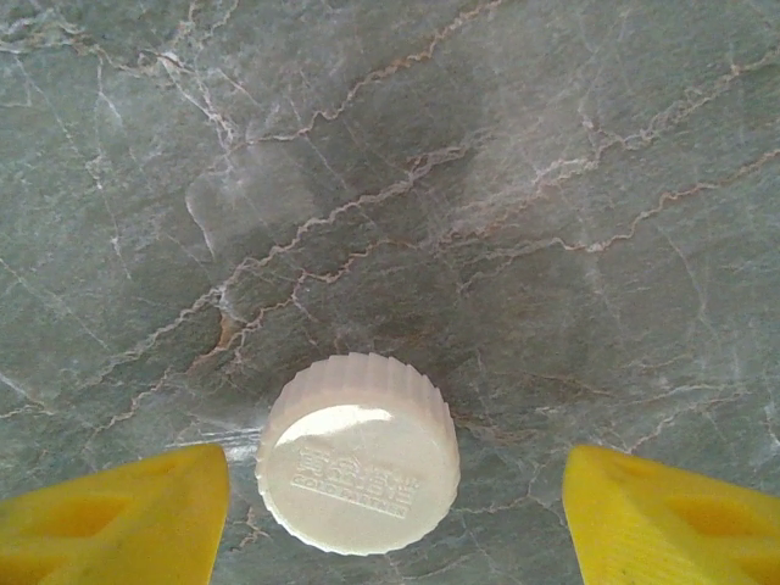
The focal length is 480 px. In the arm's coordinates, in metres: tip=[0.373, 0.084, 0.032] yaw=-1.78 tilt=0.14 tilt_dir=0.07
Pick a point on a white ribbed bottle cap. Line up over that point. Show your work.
White ribbed bottle cap: pixel (357, 452)
Going straight down, the gripper lands at: (396, 467)
Error right in the picture ~ -0.008 m
Error up in the picture ~ 0.004 m
Picture right, in the arm's axes = (cos(yaw), sin(yaw)) = (cos(-1.78), sin(-1.78)) = (-0.208, -0.978)
Picture up, in the arm's axes = (-sin(yaw), cos(yaw)) = (0.978, -0.208)
Move = error right * picture right + error up * picture up = -0.008 * (-0.208, -0.978) + 0.004 * (0.978, -0.208) = (0.006, 0.007) m
New position = tip + move = (0.373, 0.084) + (0.006, 0.007) = (0.379, 0.091) m
Length of the move = sqrt(0.006**2 + 0.007**2) = 0.009 m
Already lined up (within 0.02 m)? 0.009 < 0.02, so yes
